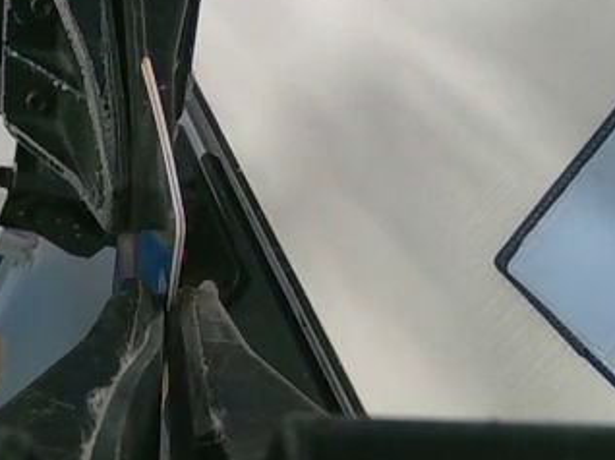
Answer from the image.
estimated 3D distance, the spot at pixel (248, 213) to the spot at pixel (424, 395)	190 mm
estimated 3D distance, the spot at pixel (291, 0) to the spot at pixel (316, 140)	123 mm
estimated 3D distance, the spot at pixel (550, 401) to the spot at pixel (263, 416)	248 mm
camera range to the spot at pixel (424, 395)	352 mm
